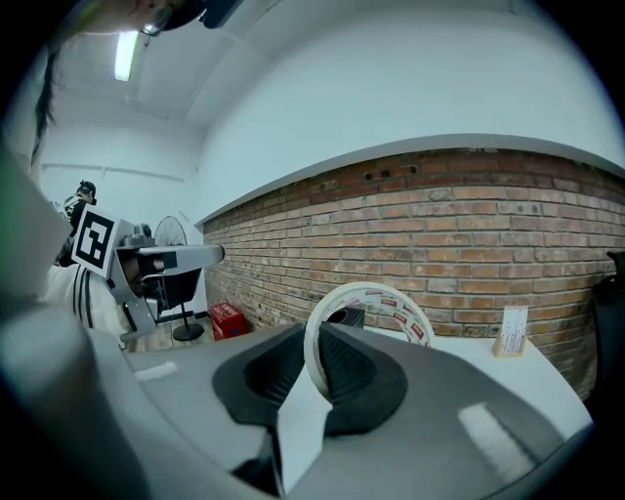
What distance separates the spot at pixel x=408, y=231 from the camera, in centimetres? approx. 54.1 centimetres
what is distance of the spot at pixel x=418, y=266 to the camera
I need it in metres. approx. 0.520 metres
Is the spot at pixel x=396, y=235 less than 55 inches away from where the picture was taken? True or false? true
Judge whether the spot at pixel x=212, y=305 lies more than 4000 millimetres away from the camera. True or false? false
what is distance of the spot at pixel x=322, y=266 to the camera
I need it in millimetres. approx. 777 millimetres
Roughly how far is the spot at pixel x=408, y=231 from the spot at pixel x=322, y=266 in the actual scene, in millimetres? approx. 443 millimetres
